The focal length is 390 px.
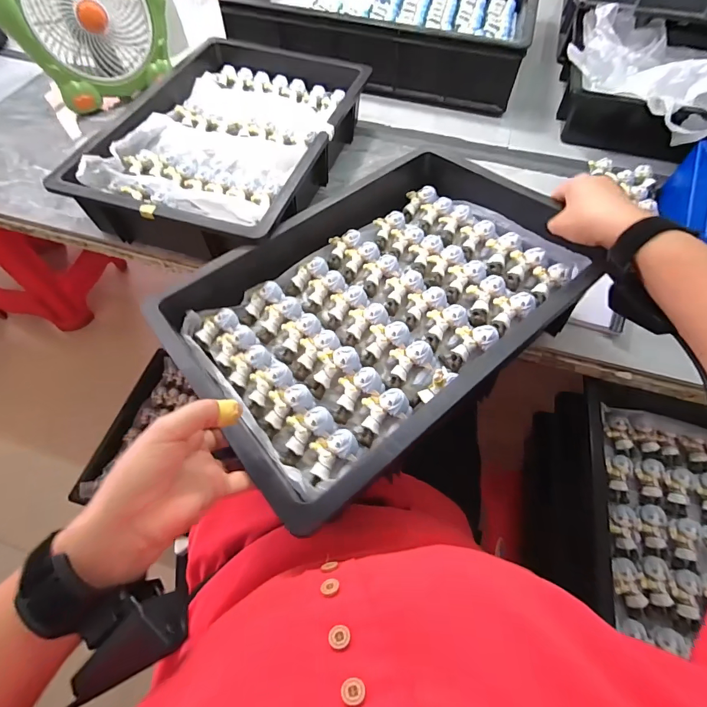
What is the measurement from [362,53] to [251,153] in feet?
0.998

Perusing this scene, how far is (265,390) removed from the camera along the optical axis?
39.7 centimetres

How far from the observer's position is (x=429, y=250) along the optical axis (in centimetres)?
49.6

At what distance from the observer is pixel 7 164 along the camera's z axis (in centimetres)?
68.2

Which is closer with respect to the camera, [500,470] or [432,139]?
[432,139]

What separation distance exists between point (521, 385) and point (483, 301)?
0.503 m

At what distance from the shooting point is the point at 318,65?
26.50 inches

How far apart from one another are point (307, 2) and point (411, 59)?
0.364 metres

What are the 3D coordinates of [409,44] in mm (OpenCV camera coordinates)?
(100, -553, 705)

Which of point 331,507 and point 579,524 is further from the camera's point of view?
point 579,524

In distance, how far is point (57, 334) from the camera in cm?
179.6

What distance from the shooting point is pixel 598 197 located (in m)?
0.371

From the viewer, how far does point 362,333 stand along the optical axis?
44.2 cm

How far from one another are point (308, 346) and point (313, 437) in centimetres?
10.1

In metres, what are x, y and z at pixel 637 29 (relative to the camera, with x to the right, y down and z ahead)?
(0.515, -0.586, 0.713)

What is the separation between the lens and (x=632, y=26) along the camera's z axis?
0.707 meters

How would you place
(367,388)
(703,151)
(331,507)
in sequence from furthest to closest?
1. (703,151)
2. (367,388)
3. (331,507)

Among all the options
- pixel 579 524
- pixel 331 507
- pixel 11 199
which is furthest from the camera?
pixel 11 199

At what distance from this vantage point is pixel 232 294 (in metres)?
0.493

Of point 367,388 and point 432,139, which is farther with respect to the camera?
point 432,139

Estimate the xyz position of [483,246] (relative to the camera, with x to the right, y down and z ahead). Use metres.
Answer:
(0.168, -0.138, 0.507)

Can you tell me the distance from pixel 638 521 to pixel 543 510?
0.104 m

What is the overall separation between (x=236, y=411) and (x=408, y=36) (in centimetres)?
77.5
